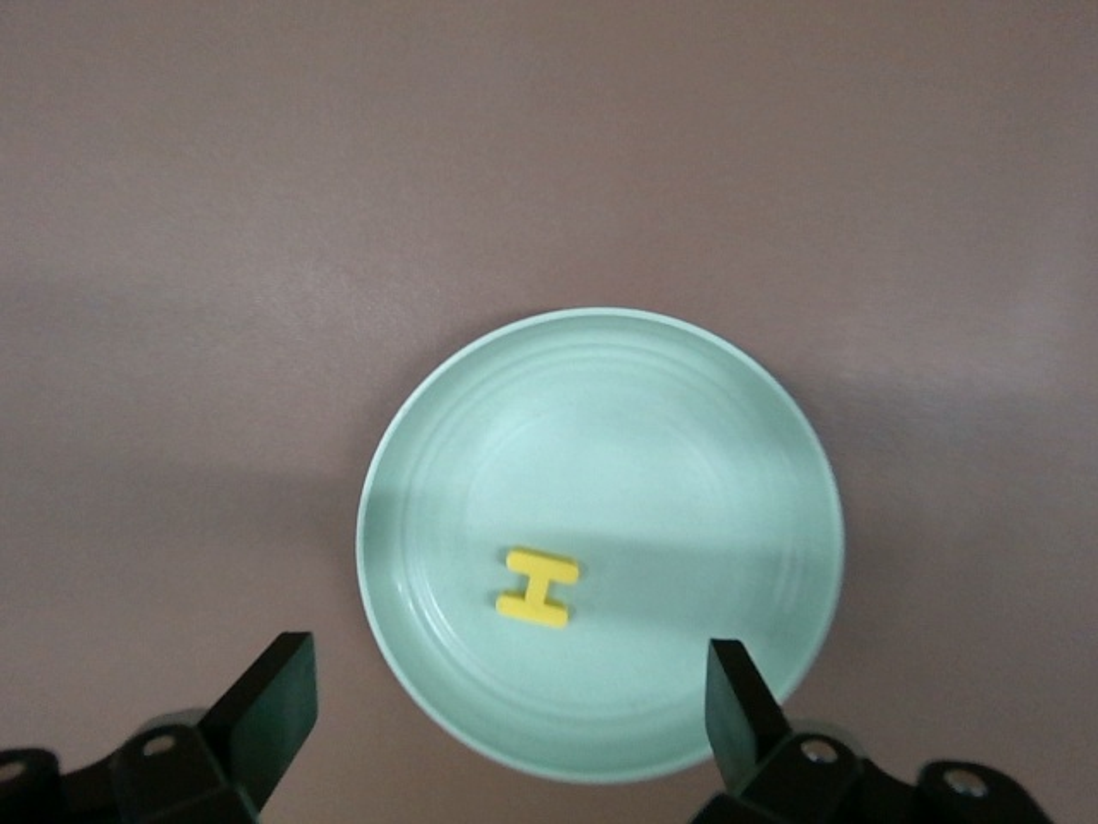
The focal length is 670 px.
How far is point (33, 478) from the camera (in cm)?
29.8
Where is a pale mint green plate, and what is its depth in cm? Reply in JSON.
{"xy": [615, 438], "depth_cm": 28.7}
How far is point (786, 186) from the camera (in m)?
0.28
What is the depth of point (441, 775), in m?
0.31
